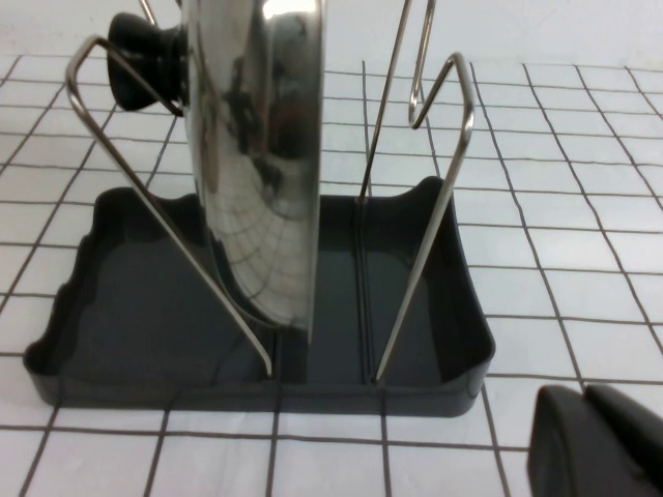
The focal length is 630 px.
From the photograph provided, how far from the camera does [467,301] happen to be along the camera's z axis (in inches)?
12.86

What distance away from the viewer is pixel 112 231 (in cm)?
37.5

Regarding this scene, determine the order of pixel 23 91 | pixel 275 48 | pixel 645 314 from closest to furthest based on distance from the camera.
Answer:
pixel 275 48
pixel 645 314
pixel 23 91

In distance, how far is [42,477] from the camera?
0.27 meters

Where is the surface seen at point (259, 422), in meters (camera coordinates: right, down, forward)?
(-0.033, 0.076, 0.295)

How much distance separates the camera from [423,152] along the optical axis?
1.580 ft

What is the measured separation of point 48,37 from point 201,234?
282 mm

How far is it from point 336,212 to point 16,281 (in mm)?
189

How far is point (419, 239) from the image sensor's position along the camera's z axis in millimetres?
400

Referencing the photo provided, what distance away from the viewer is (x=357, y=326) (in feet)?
1.13

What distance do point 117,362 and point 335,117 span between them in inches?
10.99

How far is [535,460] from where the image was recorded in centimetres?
11.6

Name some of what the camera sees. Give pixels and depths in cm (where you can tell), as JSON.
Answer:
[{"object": "rack", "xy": [145, 311], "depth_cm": 33.9}, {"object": "pot lid", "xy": [264, 155]}]

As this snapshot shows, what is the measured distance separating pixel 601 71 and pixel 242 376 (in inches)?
18.98

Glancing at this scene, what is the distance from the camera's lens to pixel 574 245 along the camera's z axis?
41.3cm

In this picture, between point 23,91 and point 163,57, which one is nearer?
point 163,57

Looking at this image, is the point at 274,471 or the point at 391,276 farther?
the point at 391,276

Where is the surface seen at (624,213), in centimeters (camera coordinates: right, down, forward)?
(20.6, -3.4, 44.3)
